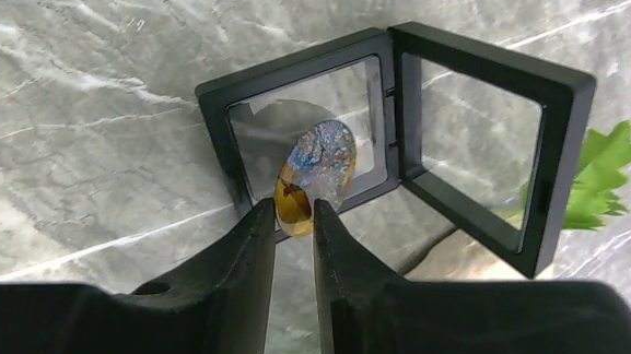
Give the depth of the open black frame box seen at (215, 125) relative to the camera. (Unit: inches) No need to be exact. about 5 inches
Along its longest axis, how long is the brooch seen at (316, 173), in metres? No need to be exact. about 0.05 metres
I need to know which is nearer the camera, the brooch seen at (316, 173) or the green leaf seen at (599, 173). the brooch
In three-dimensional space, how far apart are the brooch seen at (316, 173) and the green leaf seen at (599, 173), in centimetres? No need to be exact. about 15 centimetres
